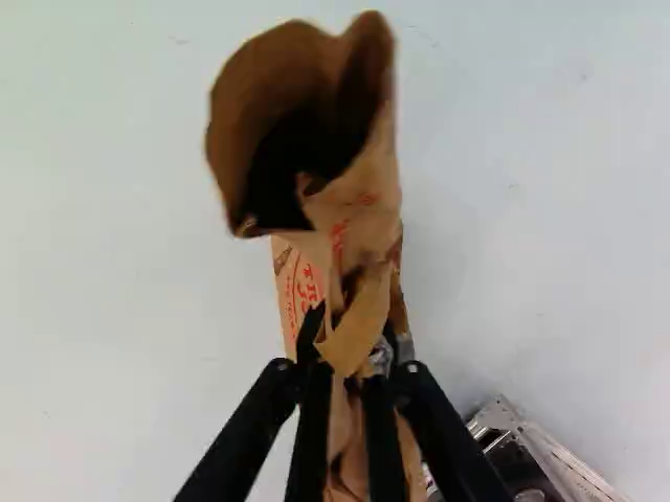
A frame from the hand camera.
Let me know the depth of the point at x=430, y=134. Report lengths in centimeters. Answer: 39.0 cm.
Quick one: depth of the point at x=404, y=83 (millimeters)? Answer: 375 mm.
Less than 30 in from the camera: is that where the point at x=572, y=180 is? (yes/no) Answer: Yes.
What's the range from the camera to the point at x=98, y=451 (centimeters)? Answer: 51.2 cm.
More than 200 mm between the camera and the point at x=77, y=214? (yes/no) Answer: Yes.
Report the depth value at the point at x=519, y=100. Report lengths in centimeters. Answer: 38.0 cm.
